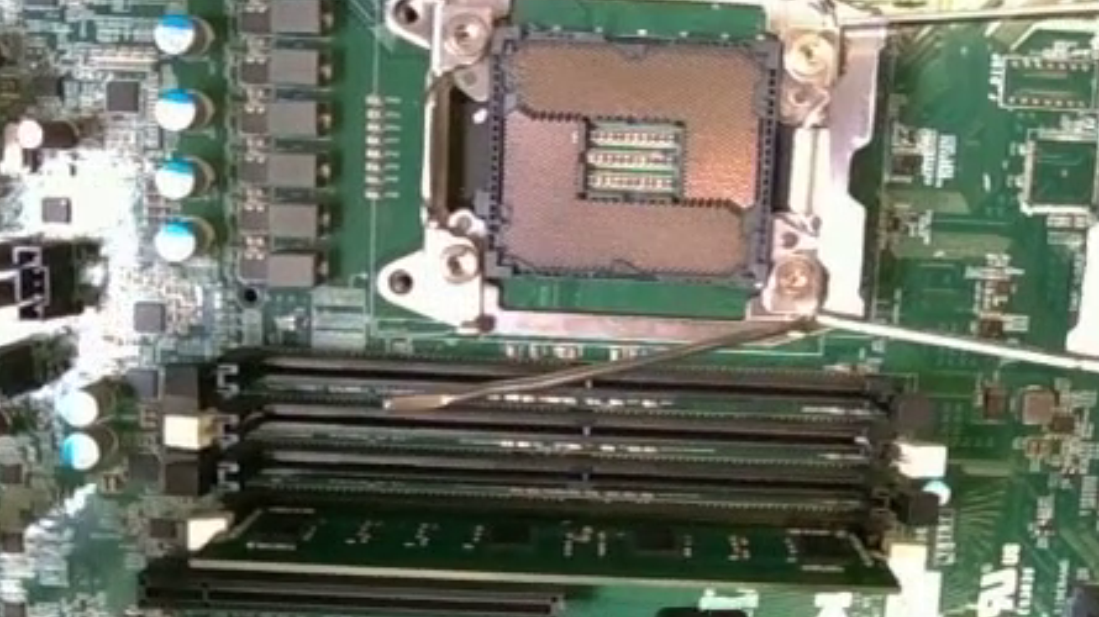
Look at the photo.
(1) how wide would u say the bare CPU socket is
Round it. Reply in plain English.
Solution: The span of the bare CPU socket from edge to edge is 2 inches.
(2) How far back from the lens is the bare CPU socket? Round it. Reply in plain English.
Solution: The bare CPU socket appears at a camera distance of 8 inches.
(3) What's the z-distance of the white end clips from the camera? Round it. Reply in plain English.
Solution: The distance between the lens and the white end clips is 8 inches.
